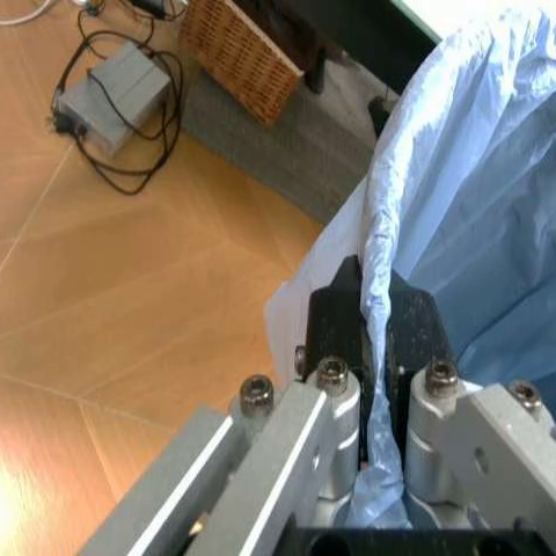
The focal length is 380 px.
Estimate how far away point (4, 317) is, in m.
0.677
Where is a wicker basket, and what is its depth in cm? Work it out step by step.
Position in the image: (238, 55)
Endpoints: (214, 78), (260, 32)
Span in pixels = sqrt((260 - 214)**2 + (78 - 32)**2) = 65 px
Actual span ~ 17.2 cm
Depth = focal length * actual span / span in pixels = 380 * 17.2 / 65 = 100.6 cm
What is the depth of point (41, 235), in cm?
75.6
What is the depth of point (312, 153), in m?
1.123
